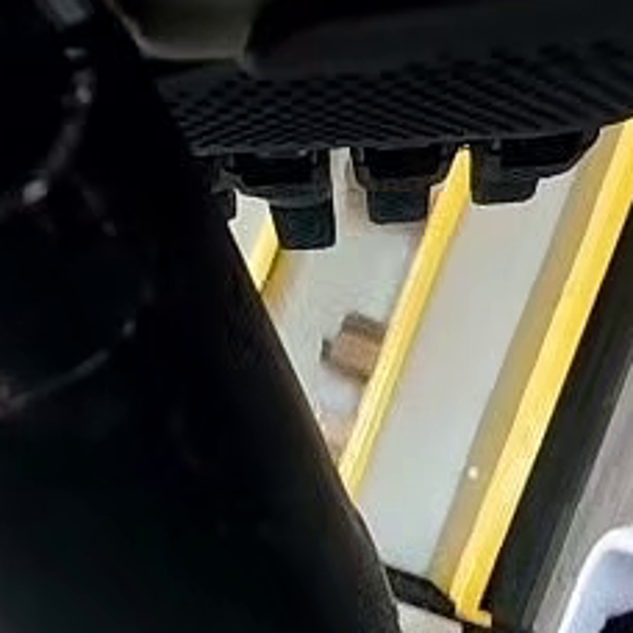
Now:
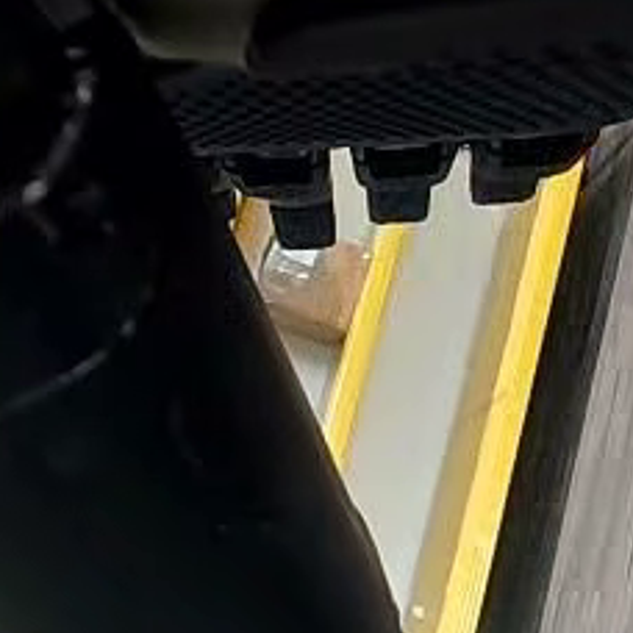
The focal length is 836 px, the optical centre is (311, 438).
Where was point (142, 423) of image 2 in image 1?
on the gripper
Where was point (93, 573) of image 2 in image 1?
on the gripper
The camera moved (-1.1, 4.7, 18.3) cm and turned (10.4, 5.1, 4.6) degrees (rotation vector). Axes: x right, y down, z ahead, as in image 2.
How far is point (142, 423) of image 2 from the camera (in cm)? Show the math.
Same point in image 1: it moves with the camera, so can't triangulate
Depth by eye ≈ 6.2 cm
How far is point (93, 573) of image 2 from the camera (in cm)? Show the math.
Same point in image 1: it moves with the camera, so can't triangulate
Depth by eye ≈ 6.7 cm
